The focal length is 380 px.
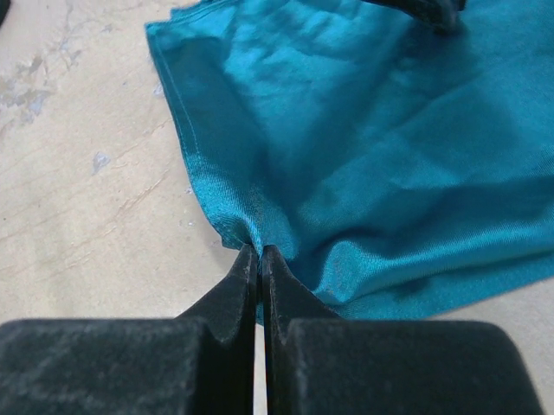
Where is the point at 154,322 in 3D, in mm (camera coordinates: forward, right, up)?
(34, -11, -10)

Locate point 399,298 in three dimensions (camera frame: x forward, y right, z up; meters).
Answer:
(0.170, 0.055, -0.041)

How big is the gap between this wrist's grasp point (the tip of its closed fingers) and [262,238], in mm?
20

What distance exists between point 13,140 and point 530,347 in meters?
0.378

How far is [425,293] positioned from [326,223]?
0.180ft

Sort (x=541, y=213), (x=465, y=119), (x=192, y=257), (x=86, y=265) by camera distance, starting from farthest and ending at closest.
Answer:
(x=86, y=265)
(x=192, y=257)
(x=465, y=119)
(x=541, y=213)

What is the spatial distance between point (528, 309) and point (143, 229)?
7.99 inches

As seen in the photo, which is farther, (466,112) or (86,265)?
(86,265)

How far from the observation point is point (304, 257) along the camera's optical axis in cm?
18.6

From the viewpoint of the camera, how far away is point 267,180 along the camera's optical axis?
0.672 feet

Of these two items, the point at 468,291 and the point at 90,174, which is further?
the point at 90,174

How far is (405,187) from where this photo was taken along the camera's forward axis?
18.4 cm

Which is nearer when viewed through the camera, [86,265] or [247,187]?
[247,187]

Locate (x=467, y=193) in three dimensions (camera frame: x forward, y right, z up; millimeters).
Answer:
(175, 87, 6)

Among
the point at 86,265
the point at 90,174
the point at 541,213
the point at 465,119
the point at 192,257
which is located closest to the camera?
the point at 541,213

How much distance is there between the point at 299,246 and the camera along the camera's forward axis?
0.615 ft

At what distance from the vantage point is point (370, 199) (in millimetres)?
187

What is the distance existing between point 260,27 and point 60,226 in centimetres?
19.5

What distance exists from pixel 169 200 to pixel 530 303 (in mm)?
193

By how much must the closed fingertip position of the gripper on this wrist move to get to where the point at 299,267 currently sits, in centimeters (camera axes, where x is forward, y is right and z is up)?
(3.5, 1.8, -1.2)

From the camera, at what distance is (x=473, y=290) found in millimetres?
162

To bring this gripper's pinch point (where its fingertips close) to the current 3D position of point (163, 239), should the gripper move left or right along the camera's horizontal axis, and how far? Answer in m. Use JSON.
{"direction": "left", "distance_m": 0.062}

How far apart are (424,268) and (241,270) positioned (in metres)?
0.093

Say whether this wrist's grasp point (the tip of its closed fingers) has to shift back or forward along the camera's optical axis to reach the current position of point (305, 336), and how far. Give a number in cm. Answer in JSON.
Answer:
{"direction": "back", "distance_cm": 11.6}

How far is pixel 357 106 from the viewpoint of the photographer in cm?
20.8

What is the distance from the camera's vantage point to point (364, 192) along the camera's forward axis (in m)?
0.189

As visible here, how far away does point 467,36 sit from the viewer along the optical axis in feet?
0.664
